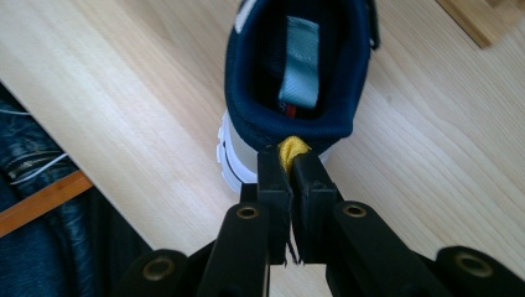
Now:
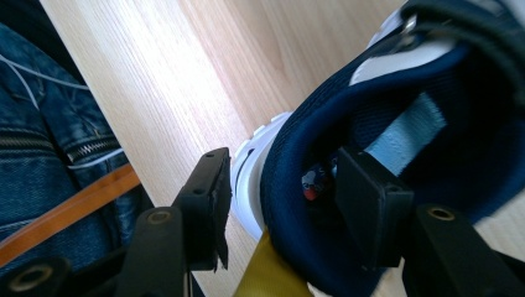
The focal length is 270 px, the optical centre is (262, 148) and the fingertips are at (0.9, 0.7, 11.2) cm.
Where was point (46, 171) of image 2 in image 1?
out of view
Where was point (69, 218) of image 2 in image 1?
[12, 225]
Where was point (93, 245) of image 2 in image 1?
[41, 250]
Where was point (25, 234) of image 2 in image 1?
out of view
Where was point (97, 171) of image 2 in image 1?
[39, 183]
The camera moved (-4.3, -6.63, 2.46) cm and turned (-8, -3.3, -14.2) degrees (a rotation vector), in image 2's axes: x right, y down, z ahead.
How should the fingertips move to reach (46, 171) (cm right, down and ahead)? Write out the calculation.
Match in image 1: out of view, so can't triangulate
Estimated depth ≈ 18.1 cm
Right of the camera = (x − centre x) × depth ÷ focal length = (46 − 262) × 18.1 ÷ 270 = -14.5 cm
Down from the camera = (y − centre y) × depth ÷ focal length = (171 − 148) × 18.1 ÷ 270 = 1.5 cm
Offset = (right, down, depth) − fingertips = (-14.5, 1.5, 18.1) − (0.9, 0.7, 11.2) = (-15.4, 0.8, 6.9) cm
If I closed now, would that point be between the fingertips? no
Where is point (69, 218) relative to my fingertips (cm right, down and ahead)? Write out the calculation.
Match in image 1: (12, 225)
Lens distortion: small
Corrected for the turn = (12, 225) rotated by (8, 3.3, 14.2) degrees = (37, 126)
Disparity in y = 126 − 218 = -92 px
Pixels from centre = 126 − 148 = -22 px
Depth = (focal length × move down − pixels from centre × move ahead) ÷ disparity = (270 × (-6.63) − (-22) × 2.46) ÷ (-92) = (-1790.1 − (-54.12)) ÷ (-92) = -1735.98 ÷ (-92) = 18.9 cm
Right of the camera = (x − centre x) × depth ÷ focal length = (69 − 262) × 18.9 ÷ 270 = -13.5 cm
Down from the camera = (y − centre y) × depth ÷ focal length = (218 − 148) × 18.9 ÷ 270 = 4.9 cm
Offset = (right, down, depth) − fingertips = (-13.5, 4.9, 18.9) − (0.9, 0.7, 11.2) = (-14.4, 4.2, 7.7) cm
If I closed now, would that point be between the fingertips? no
